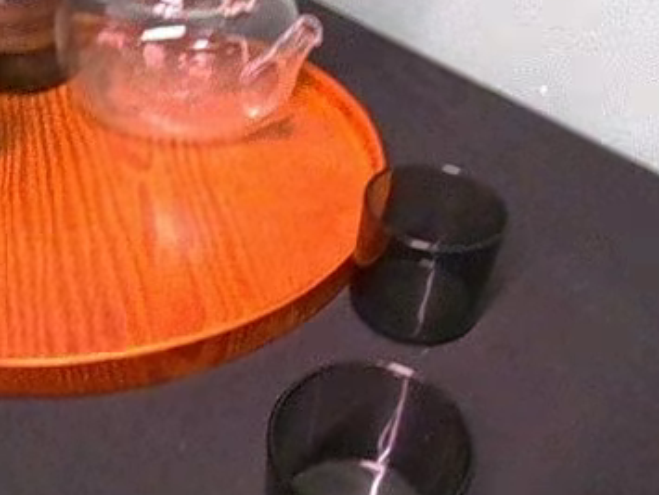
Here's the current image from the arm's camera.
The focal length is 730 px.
The estimated depth of point (429, 456) from the camera is 26 cm.
Measured from the camera, point (283, 210) is 40 cm away.
In the comparison between point (568, 353) and point (305, 214), the closer to the camera is point (568, 353).
Depth comparison of point (359, 353) and point (292, 427): the farther is point (359, 353).
Point (431, 458) lies at roughly 26 cm from the camera.
Point (568, 353) and point (283, 210) are 17 cm apart.
Measured in 3D, the distance from point (429, 456) to point (292, 427) is 5 cm.
